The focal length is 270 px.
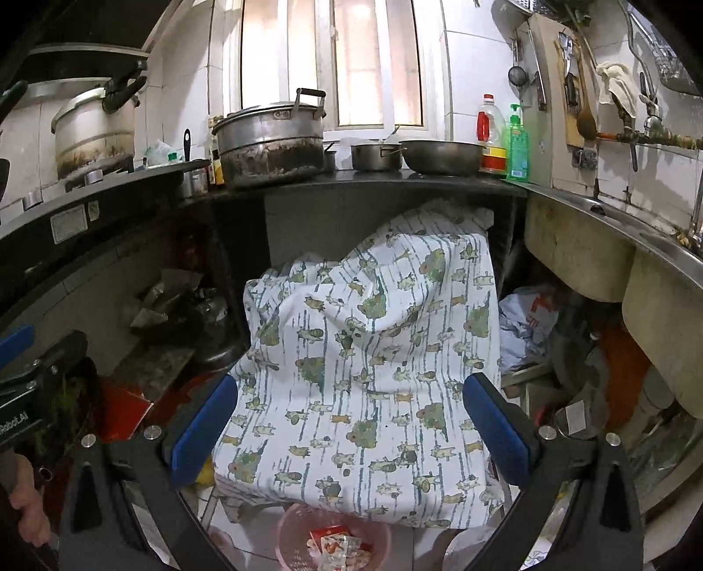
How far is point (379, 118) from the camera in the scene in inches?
33.30

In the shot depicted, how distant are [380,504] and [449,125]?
3.366 ft

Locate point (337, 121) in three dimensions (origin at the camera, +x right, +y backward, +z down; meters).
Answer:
(-0.051, -0.867, -0.660)

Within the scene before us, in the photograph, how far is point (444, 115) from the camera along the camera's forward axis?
0.75 meters

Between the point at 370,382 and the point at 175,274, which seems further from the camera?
the point at 175,274

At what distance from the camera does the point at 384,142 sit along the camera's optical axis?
700 millimetres

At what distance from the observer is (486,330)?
581 millimetres

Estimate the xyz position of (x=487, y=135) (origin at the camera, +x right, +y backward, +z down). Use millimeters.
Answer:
(411, -631, -481)

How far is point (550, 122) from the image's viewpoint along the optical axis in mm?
481

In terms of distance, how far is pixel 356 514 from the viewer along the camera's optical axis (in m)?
0.38

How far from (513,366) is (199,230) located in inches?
45.11

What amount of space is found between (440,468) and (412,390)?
210mm

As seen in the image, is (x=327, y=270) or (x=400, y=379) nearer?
(x=400, y=379)

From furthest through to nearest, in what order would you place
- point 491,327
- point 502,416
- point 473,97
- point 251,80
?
point 251,80 > point 473,97 > point 491,327 > point 502,416

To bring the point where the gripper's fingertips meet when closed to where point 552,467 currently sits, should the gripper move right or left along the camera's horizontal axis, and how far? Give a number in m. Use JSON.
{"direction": "right", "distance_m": 0.056}

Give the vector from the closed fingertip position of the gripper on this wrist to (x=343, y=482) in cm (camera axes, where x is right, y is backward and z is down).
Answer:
(-1.5, -28.4, 30.8)

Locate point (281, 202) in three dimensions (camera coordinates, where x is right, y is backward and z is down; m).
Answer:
(-0.247, -0.897, -0.331)

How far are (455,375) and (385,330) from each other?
0.25 m

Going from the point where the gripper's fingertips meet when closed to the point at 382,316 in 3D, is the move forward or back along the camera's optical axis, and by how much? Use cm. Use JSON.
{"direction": "forward", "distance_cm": 41.2}

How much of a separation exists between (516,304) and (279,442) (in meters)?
0.71

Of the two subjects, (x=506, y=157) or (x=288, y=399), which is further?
(x=506, y=157)

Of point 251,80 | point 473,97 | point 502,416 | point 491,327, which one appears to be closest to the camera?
point 502,416

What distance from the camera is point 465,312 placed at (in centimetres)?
60.2

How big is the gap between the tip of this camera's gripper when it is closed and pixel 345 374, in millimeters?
476

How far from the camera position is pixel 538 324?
61.0cm

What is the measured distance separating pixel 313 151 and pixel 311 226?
1.351 ft

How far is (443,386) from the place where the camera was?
603 millimetres
